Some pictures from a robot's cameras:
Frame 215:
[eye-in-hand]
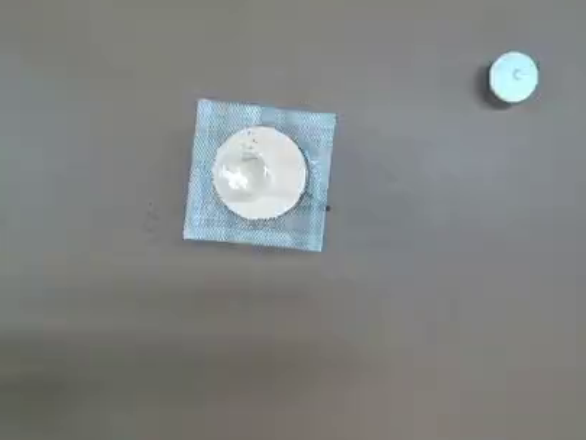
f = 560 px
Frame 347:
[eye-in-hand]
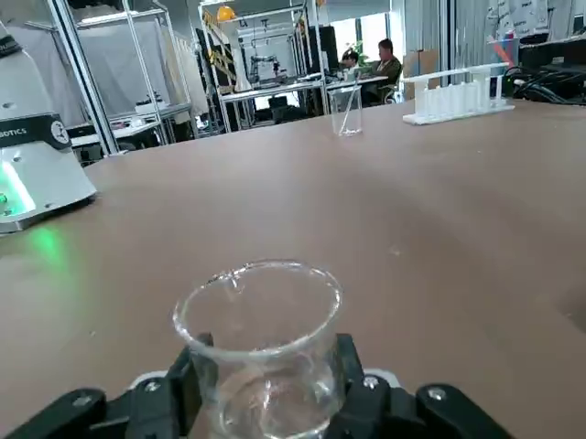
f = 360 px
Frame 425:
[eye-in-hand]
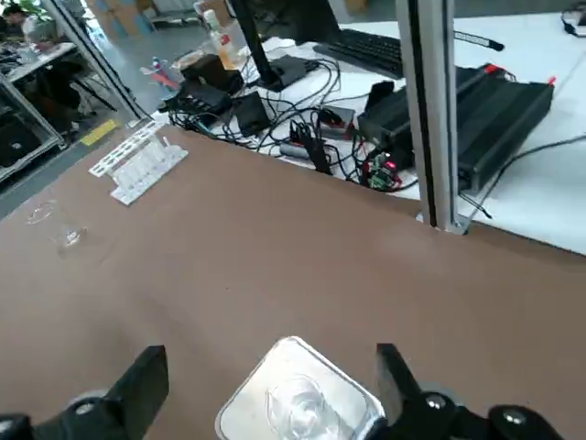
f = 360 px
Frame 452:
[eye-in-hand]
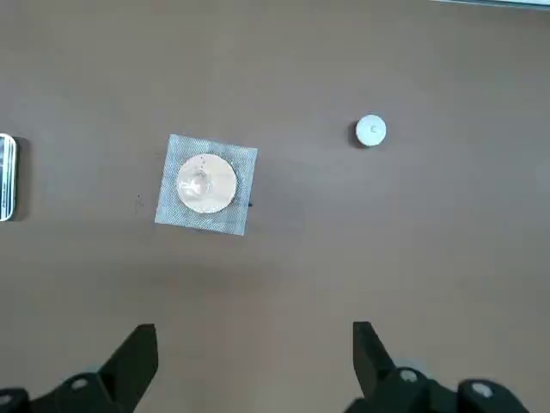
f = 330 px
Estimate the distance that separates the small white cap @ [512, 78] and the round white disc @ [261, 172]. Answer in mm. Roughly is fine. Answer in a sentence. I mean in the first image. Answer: The small white cap @ [512, 78] and the round white disc @ [261, 172] are 294 mm apart.
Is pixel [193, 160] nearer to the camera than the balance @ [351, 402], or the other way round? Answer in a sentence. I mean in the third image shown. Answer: The balance @ [351, 402] and pixel [193, 160] differ in depth, and the closer of them is the balance @ [351, 402].
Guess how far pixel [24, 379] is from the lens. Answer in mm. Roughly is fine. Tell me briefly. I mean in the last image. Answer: From the lens, pixel [24, 379] is about 600 mm away.
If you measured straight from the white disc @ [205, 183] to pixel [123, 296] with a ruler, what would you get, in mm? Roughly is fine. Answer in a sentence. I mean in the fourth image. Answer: A string stretched from the white disc @ [205, 183] to pixel [123, 296] would measure 298 mm.
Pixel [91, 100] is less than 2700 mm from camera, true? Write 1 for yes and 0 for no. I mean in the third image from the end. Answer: 1
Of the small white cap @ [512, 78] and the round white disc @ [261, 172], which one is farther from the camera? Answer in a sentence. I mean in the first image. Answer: Of the round white disc @ [261, 172] and the small white cap @ [512, 78], the one farther from the camera is the small white cap.
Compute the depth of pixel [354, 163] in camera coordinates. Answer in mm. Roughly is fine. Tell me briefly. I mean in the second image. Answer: The distance from the camera to pixel [354, 163] is 565 mm.
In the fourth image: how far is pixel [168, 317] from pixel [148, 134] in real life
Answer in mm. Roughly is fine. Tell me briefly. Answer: Pixel [148, 134] and pixel [168, 317] sit about 332 mm from each other.
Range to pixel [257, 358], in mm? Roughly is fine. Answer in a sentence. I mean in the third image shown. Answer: The estimated depth of pixel [257, 358] from the camera is 497 mm.
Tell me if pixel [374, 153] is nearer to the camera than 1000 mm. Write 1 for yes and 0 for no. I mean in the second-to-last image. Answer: 1
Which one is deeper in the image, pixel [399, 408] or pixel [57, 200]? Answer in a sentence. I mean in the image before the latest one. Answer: From the camera's viewpoint, the farther of pixel [57, 200] and pixel [399, 408] is pixel [57, 200].
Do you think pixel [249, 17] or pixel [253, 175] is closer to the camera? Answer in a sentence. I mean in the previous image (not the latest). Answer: From the camera's viewpoint, the closer of pixel [249, 17] and pixel [253, 175] is pixel [253, 175].
